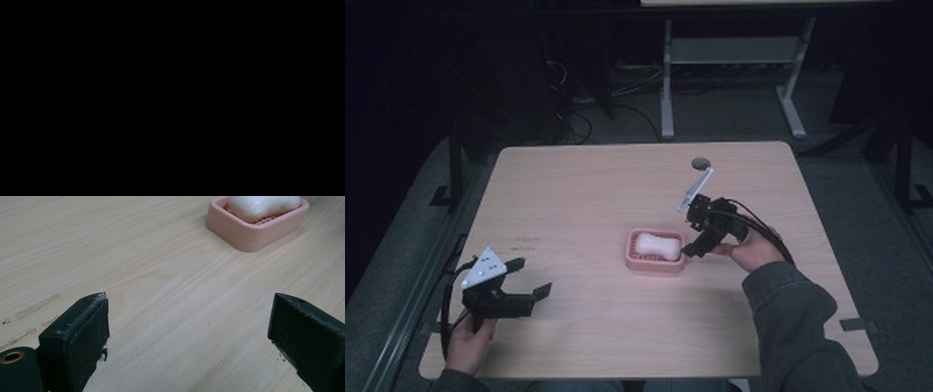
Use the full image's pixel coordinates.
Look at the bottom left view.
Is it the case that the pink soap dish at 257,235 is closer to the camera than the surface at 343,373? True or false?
False

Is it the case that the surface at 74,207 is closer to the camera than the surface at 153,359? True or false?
False

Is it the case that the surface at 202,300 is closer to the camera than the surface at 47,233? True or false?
True

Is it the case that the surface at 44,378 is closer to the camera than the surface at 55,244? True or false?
True

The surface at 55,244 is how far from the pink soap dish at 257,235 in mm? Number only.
243

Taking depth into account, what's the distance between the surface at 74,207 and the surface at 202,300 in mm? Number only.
244

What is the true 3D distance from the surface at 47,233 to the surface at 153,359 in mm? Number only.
222

